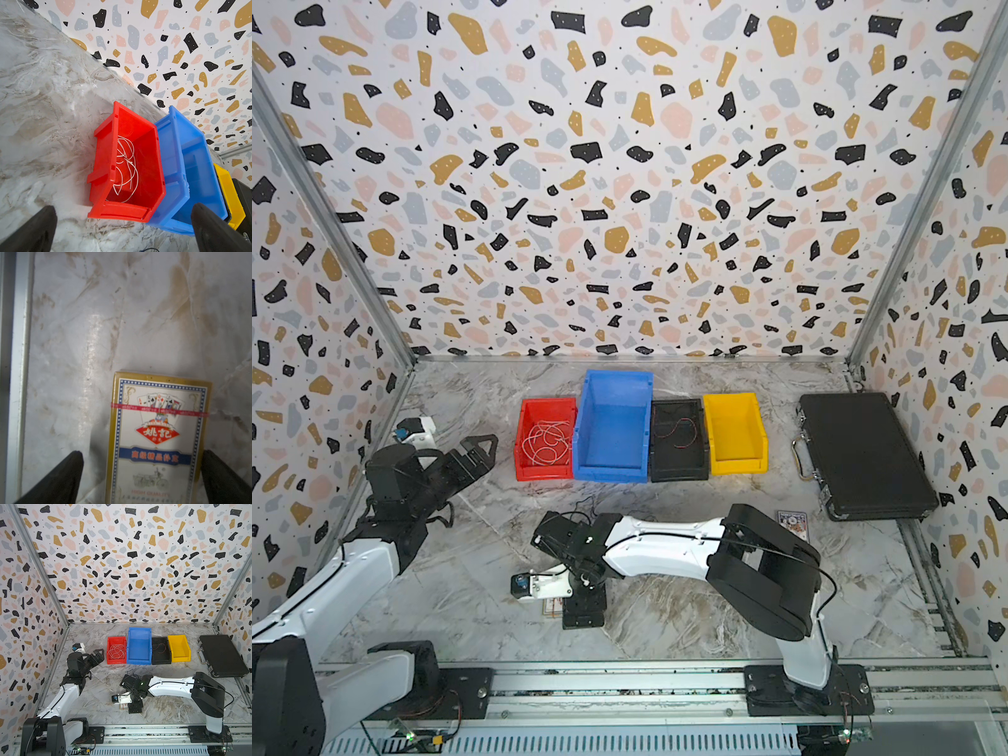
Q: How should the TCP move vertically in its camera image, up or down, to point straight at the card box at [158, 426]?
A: Up.
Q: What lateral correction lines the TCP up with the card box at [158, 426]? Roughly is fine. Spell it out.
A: Nine millimetres to the right.
